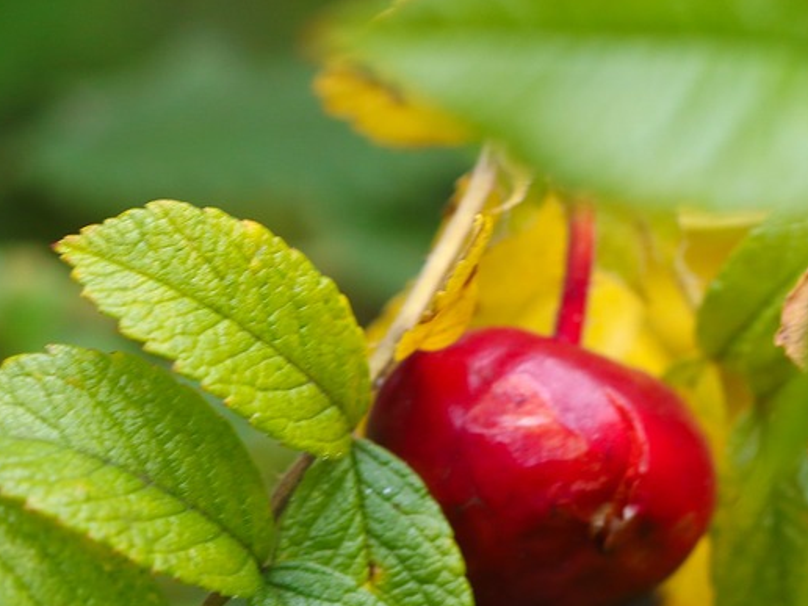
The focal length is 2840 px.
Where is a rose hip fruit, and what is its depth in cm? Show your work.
Pixel: (550, 473)
Edges: (401, 365), (678, 566)
Apparent span = √((678 - 401)² + (566 - 365)²) = 342 px
Real span ≈ 2.1 cm
Distance = focal length · real span / apparent span = 2840 · 2.1 / 342 = 17.4 cm
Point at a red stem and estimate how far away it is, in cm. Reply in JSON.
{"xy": [578, 274], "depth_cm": 18.3}
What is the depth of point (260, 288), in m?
0.171
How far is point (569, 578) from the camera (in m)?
0.172
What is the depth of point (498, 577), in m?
0.174
